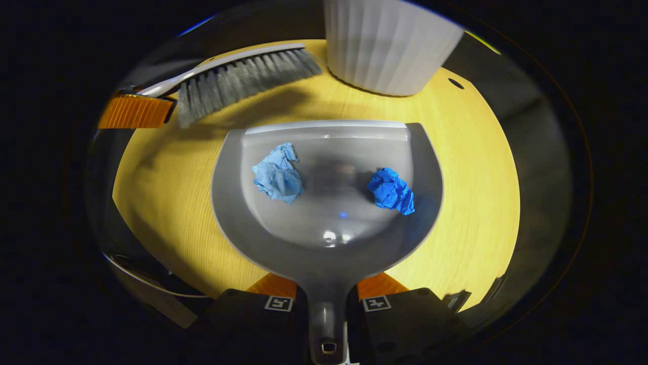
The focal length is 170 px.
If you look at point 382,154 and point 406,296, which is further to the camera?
point 382,154

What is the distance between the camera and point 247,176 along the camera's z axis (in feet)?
0.55

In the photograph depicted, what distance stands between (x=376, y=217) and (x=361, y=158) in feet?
0.23

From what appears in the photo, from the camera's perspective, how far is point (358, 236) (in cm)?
15.1

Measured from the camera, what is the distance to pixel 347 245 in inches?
5.83

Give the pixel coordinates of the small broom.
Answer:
[238, 76]

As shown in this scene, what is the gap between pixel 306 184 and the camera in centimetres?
16.7

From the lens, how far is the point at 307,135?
6.71 inches

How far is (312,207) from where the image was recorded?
159mm

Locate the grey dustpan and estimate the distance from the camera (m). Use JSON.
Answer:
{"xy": [324, 238], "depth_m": 0.152}

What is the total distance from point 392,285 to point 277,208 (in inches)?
5.17

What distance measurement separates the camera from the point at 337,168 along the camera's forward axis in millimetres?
168

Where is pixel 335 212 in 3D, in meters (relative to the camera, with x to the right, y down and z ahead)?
(0.011, 0.029, 0.159)

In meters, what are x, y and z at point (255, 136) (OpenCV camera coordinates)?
(-0.083, -0.068, 0.173)

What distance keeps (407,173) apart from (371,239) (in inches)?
3.50

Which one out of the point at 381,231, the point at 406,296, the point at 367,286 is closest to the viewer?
the point at 406,296

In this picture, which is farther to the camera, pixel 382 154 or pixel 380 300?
pixel 382 154

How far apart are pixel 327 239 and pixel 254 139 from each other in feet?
0.49

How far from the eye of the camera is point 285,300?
6.4 cm

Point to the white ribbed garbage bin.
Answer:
(390,45)
